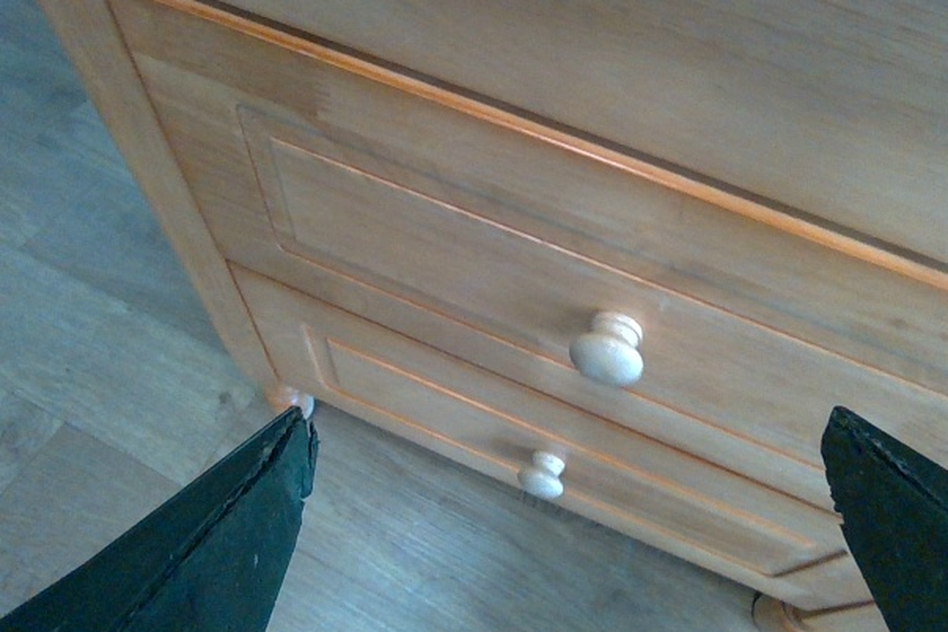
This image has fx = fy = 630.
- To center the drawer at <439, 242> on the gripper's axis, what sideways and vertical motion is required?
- Left by 31 mm / down by 28 mm
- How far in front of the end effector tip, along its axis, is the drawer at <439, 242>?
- 121 mm
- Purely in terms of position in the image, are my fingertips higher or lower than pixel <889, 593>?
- Higher
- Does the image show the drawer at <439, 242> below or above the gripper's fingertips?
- Above
